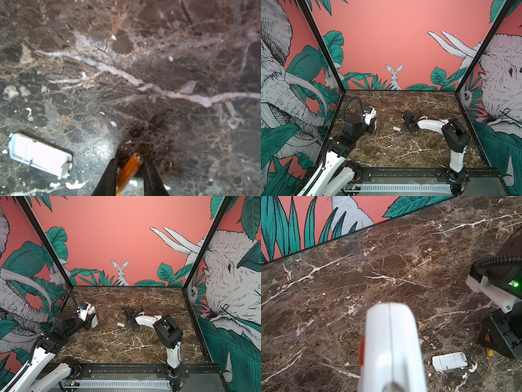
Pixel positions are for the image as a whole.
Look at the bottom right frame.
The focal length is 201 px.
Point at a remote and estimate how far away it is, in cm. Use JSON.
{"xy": [450, 361], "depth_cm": 36.5}
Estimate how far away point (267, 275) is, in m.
0.522
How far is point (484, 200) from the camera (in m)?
0.682
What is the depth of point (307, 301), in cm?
46.7
